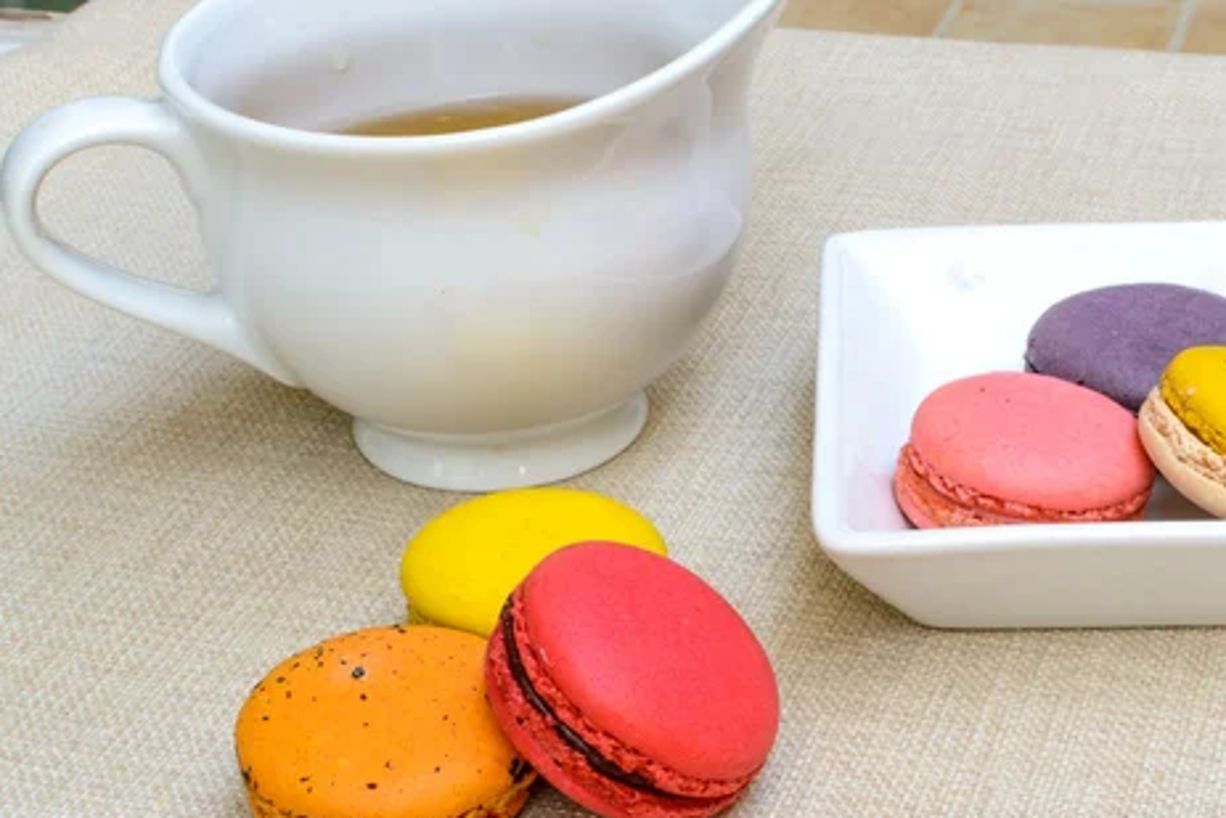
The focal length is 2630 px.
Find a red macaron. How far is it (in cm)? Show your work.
Location: (631, 686)
Opposite edges: (520, 586), (745, 787)
Size in the image = sqrt((745 - 520)**2 + (787 - 586)**2) = 302 px
Physical size ~ 4.5 cm
Depth = focal length * physical size / size in the image = 2630 * 4.5 / 302 = 39.2 cm
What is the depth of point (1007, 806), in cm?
40.5
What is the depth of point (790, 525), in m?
0.468
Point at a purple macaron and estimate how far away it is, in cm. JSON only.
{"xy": [1137, 337], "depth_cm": 46.8}
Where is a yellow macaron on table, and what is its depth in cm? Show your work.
Location: (504, 549)
Opposite edges: (403, 586), (628, 506)
Size in the image = sqrt((628 - 403)**2 + (586 - 506)**2) = 239 px
Physical size ~ 3.9 cm
Depth = focal length * physical size / size in the image = 2630 * 3.9 / 239 = 42.9 cm
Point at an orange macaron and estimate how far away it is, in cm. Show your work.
Location: (379, 750)
Opposite edges: (236, 750), (528, 766)
Size in the image = sqrt((528 - 236)**2 + (766 - 750)**2) = 292 px
Physical size ~ 4.4 cm
Depth = focal length * physical size / size in the image = 2630 * 4.4 / 292 = 39.6 cm
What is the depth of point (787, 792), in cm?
40.9
